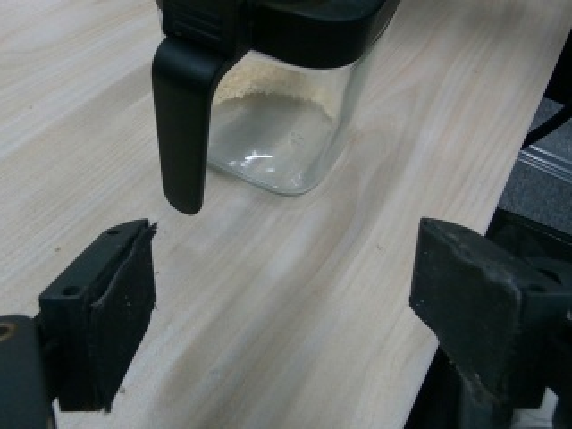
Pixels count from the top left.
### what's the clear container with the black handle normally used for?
holding food or drink

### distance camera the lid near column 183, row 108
Approximately 10.4 cm

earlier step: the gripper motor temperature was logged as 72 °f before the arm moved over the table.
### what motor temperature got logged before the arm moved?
the gripper motor was logged at 72 °f.

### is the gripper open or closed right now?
it's open

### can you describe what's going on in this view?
a clear container with a black top and a black handle sits on a pale wood-grain table, with some cream-coloured stuff inside it. two dark gripper fingers reach in from the lower left and right. past the right edge of the table there's a dark area with a bit of grey floor.

